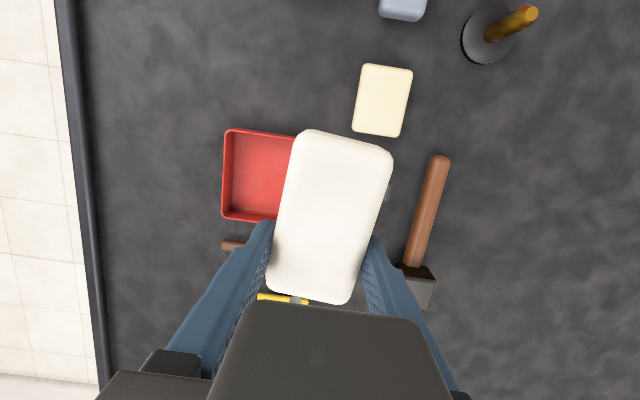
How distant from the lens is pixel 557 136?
1.299 feet

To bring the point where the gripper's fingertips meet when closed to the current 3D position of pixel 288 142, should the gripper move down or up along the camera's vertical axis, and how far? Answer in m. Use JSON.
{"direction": "up", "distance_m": 0.108}

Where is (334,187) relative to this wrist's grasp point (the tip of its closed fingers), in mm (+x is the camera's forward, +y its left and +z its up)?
(-38, -8, 30)

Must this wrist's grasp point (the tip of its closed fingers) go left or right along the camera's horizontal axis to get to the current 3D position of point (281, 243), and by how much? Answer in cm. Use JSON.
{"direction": "left", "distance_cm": 1.9}

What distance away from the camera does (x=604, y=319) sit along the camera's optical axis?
0.486 m

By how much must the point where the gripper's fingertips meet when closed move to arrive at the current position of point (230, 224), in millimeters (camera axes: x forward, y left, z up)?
(276, 144, -16)

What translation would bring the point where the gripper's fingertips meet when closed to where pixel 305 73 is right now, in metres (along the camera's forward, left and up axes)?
(0.209, 0.019, 0.198)

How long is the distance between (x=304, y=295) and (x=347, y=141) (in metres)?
0.084

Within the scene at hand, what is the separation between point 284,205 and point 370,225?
0.044 meters

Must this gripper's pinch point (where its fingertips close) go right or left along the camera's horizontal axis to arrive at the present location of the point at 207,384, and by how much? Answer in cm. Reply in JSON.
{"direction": "left", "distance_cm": 2.1}

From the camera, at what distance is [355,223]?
0.134 meters

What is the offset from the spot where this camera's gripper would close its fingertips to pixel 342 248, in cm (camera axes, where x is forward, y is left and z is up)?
(-2.9, -1.2, -0.1)

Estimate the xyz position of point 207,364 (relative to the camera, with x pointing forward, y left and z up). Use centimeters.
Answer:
(6.9, 2.9, -4.2)

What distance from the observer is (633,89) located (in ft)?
1.234

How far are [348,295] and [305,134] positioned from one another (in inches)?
3.48

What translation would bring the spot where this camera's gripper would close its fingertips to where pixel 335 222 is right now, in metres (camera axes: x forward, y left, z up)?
(-0.033, -0.009, 0.013)

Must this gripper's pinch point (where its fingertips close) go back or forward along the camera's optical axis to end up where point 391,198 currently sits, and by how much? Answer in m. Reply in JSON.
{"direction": "forward", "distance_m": 0.260}

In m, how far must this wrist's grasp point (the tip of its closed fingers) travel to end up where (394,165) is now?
0.280

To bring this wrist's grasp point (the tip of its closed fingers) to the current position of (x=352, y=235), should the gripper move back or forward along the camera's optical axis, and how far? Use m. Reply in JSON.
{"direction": "back", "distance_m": 0.031}

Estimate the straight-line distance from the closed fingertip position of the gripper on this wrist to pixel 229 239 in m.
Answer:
0.313
